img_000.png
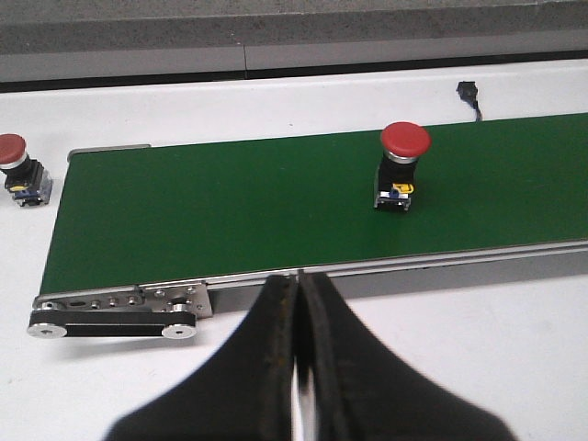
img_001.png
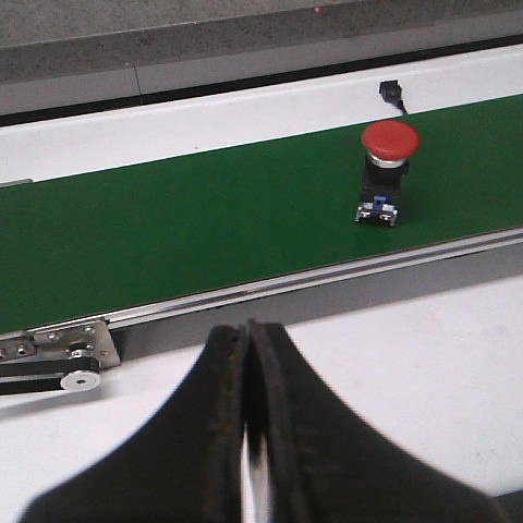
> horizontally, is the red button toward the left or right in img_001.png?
Right.
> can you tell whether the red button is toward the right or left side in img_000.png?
Right.
